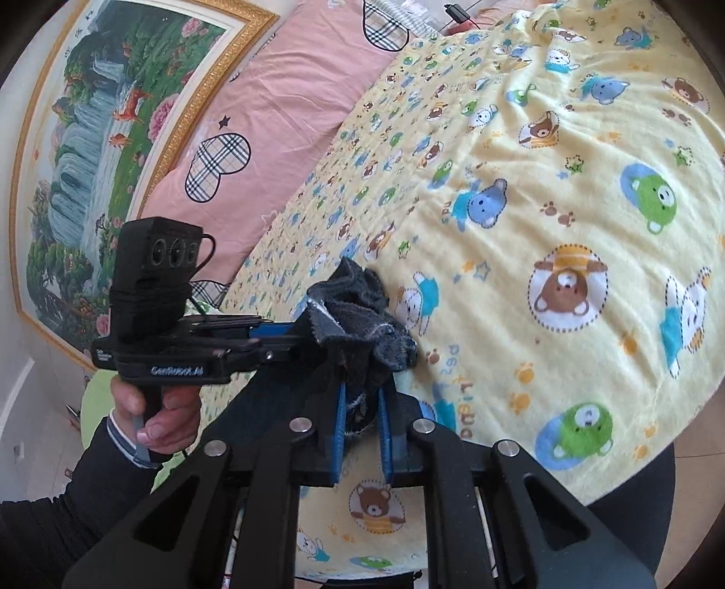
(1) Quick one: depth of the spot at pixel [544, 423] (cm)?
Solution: Around 6.5 cm
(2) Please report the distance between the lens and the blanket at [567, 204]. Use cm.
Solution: Around 8.3 cm
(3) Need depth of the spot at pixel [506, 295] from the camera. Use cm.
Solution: Around 9.5 cm
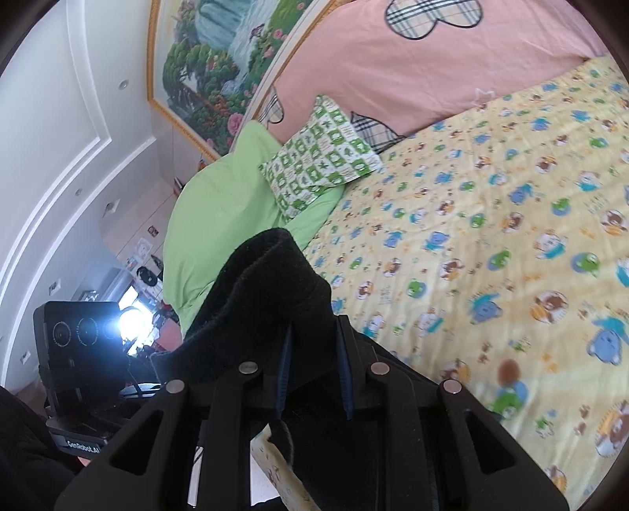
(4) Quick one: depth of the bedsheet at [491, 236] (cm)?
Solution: Around 19.9 cm
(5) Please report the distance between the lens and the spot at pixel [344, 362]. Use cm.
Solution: Around 8.4 cm
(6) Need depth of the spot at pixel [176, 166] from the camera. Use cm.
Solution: Around 202.6 cm
